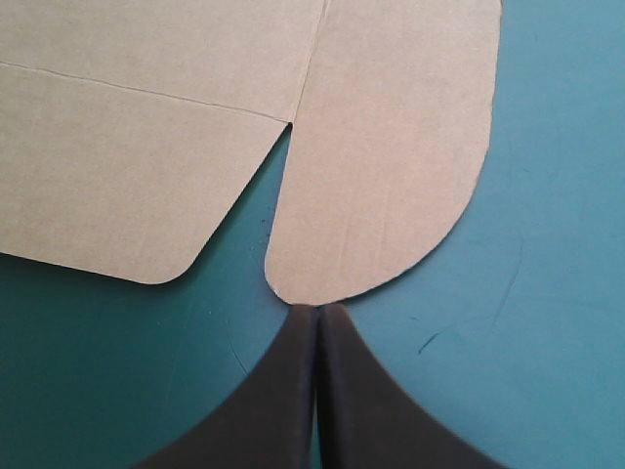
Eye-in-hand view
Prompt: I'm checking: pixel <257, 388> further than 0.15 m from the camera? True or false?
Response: False.

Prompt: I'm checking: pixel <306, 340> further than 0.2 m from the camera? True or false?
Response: False.

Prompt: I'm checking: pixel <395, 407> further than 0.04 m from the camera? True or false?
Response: True.

